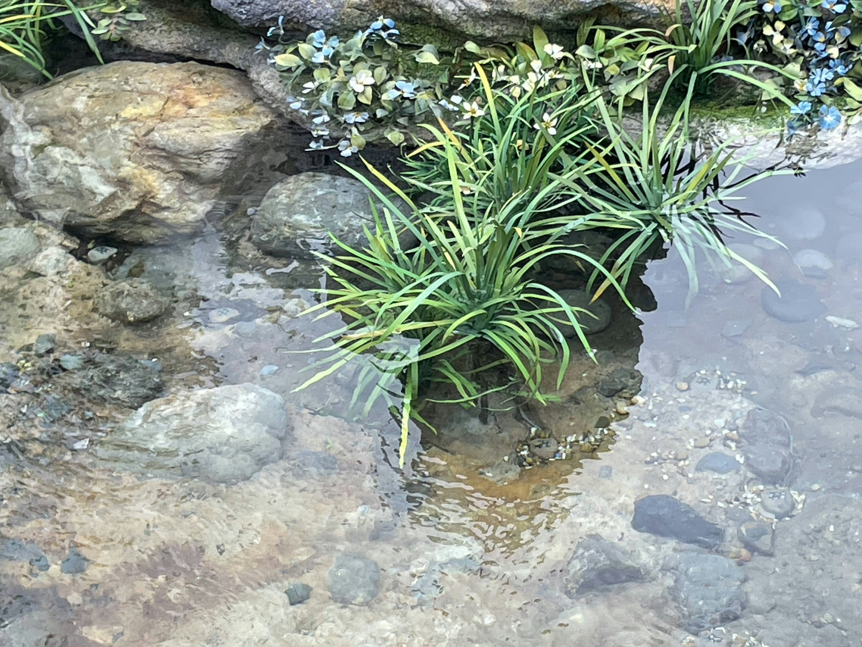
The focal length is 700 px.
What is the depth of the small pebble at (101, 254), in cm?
330.9
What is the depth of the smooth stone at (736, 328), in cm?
293.6
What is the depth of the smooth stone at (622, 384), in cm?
283.0
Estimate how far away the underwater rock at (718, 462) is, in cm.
253.9
